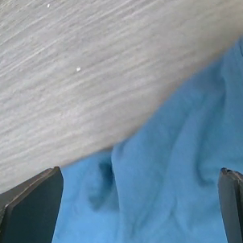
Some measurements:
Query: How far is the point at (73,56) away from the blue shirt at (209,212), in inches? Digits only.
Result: 7.0
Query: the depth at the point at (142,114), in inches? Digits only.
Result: 10.6
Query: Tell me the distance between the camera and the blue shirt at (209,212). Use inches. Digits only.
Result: 9.1
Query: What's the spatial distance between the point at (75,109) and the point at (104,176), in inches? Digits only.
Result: 2.8
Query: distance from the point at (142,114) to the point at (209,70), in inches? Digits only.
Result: 2.8
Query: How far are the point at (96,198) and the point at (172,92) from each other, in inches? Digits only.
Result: 4.6
